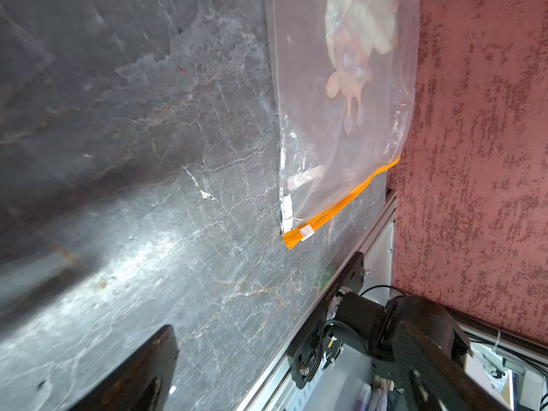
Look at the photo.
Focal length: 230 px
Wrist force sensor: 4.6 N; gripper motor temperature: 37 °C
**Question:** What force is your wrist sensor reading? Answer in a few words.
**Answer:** 4.6 N

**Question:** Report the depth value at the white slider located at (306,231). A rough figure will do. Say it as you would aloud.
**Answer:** two hundred thirty-one millimetres

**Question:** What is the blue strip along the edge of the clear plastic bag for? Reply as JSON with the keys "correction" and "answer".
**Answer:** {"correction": "The strip along the bag's edge is orange, not blue.", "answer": "It looks like the zip closure of the bag."}

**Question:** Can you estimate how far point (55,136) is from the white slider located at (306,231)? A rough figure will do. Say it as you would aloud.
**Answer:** one hundred eighty-six millimetres

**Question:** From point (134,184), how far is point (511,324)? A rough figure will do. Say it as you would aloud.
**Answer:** seven hundred twenty-one millimetres

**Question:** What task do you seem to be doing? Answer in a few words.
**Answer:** Probably handling a zip bag

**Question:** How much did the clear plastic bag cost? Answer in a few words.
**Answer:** Can't tell from the photo

